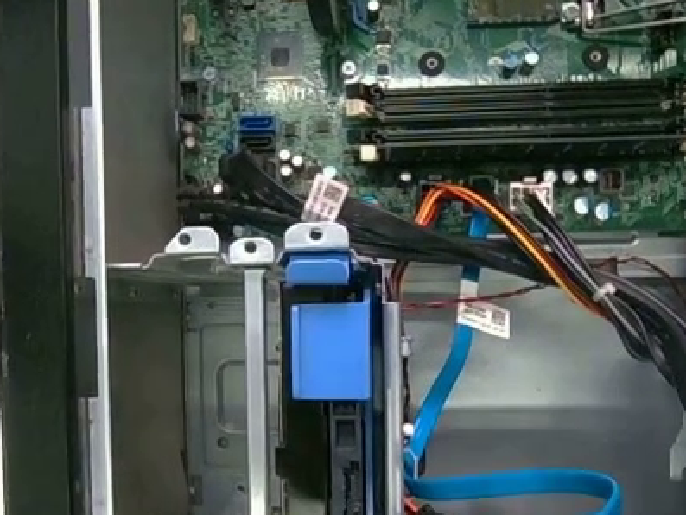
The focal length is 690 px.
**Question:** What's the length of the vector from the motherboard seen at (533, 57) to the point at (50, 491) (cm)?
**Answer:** 27.1

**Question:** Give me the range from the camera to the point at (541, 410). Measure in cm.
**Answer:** 34.0

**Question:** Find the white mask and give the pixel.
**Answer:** can't see any white mask

